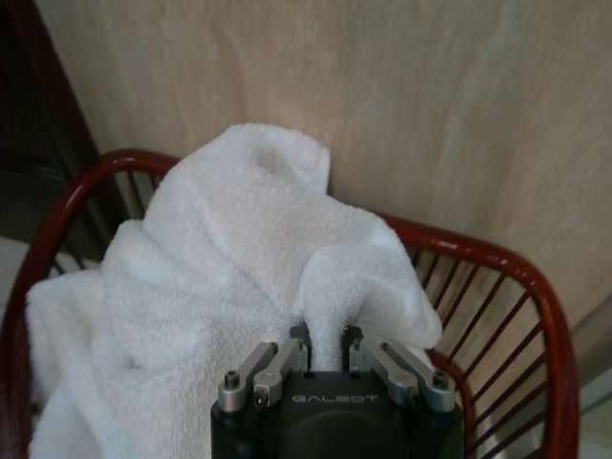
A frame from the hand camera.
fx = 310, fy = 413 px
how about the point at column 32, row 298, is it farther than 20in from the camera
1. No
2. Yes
1
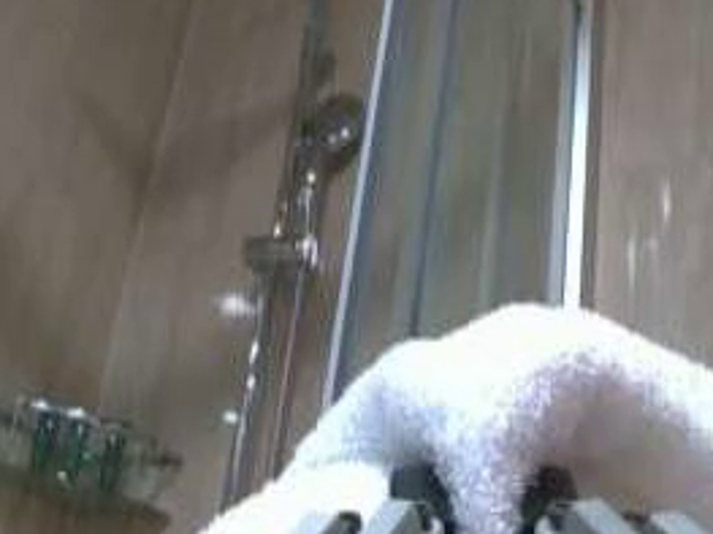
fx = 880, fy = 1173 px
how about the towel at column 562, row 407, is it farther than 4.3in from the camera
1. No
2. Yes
2
